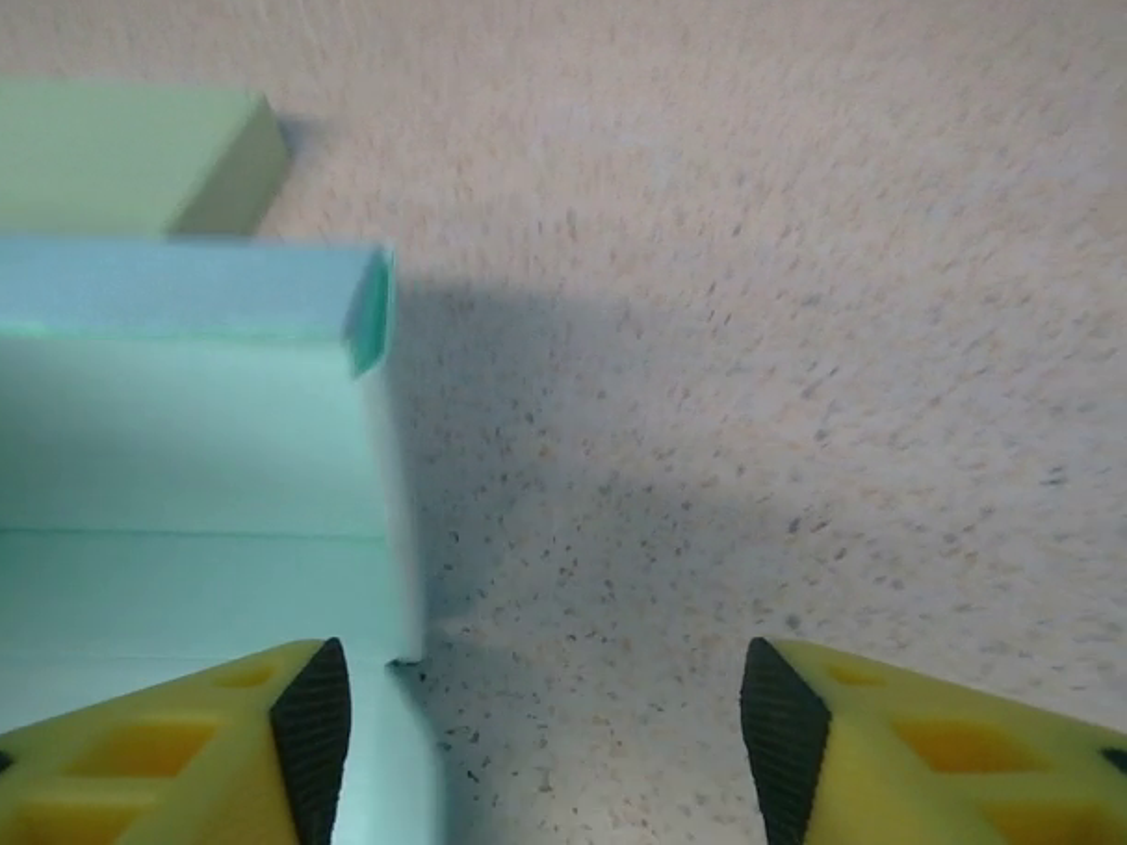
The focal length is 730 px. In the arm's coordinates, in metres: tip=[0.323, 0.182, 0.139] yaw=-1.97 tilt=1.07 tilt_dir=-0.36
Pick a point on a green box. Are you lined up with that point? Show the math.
Green box: pixel (39, 156)
Where the gripper would land if lowered vertically: (586, 798)
Offset right in the picture ≈ -0.227 m
Offset up in the picture ≈ 0.247 m
Picture right, in the arm's axes = (cos(yaw), sin(yaw)) = (cos(-1.97), sin(-1.97)) = (-0.389, -0.921)
Picture up, in the arm's axes = (-sin(yaw), cos(yaw)) = (0.921, -0.389)
Move = offset right · picture right + offset up · picture up = -0.227 · (-0.389, -0.921) + 0.247 · (0.921, -0.389) = (0.316, 0.113) m
New position = tip + move = (0.323, 0.182) + (0.316, 0.113) = (0.639, 0.295) m
Distance to move = √(0.316² + 0.113²) = 0.336 m
Lined up (within 0.02 m)? 0.336 ≥ 0.02, so no
